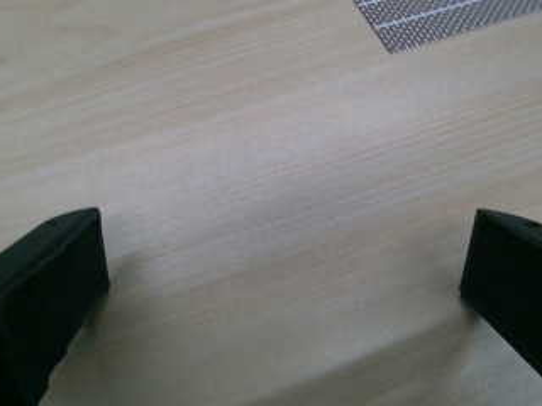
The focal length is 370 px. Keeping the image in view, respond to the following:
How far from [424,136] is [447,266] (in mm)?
41

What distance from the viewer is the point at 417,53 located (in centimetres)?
13.1

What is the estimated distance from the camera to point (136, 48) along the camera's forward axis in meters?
0.13

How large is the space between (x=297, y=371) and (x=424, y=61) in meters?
0.11

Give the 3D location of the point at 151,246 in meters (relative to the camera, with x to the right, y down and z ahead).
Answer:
(-0.034, 0.012, 0.102)

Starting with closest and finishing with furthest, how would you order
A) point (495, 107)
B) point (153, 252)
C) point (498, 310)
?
1. point (498, 310)
2. point (153, 252)
3. point (495, 107)

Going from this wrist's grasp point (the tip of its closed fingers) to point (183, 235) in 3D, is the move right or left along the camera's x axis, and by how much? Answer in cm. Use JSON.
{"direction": "left", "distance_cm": 2.9}

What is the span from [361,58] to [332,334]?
0.303 ft

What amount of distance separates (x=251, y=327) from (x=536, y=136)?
4.14 inches

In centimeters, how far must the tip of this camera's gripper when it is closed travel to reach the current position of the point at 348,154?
2.9

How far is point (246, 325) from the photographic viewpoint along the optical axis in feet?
0.31

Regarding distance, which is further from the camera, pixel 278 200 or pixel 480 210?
pixel 278 200

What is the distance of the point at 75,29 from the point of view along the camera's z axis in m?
0.13

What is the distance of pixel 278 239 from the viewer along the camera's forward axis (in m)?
0.10

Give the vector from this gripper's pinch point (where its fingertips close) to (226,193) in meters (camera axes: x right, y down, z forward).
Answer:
(-0.017, -0.009, -0.004)

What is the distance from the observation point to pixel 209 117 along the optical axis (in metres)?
0.12

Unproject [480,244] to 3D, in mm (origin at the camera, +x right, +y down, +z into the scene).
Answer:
(46, 9, 83)

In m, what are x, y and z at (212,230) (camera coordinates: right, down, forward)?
(-0.017, 0.008, 0.104)

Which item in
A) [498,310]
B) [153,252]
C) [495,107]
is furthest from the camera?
[495,107]

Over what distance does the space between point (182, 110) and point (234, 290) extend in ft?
0.20

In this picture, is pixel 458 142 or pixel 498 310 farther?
pixel 458 142

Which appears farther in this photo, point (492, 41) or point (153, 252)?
point (492, 41)

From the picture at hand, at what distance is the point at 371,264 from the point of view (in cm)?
10.3

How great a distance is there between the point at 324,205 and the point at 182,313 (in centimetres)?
5.0

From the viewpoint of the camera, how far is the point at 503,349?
0.287ft

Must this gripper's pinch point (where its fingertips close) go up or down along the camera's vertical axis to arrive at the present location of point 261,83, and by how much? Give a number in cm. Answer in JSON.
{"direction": "up", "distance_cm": 4.7}

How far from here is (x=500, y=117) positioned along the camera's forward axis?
4.79 inches
